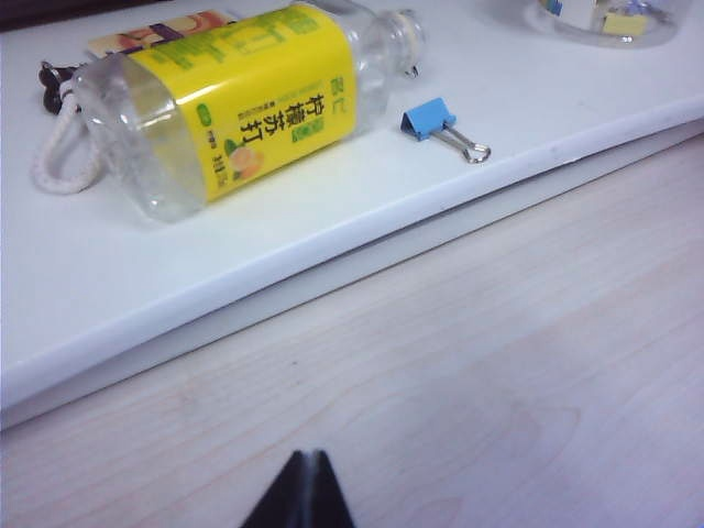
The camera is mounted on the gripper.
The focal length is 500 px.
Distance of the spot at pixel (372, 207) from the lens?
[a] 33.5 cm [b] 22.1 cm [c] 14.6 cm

[b] 22.1 cm

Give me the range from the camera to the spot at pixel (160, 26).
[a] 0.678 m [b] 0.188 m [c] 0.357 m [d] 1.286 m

[c] 0.357 m

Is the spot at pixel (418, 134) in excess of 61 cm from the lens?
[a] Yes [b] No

[b] No

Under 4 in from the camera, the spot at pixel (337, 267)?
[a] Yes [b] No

[b] No

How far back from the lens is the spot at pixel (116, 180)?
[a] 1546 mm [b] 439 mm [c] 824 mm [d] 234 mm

[d] 234 mm

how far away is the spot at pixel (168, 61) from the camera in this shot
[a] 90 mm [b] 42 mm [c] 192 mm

[c] 192 mm

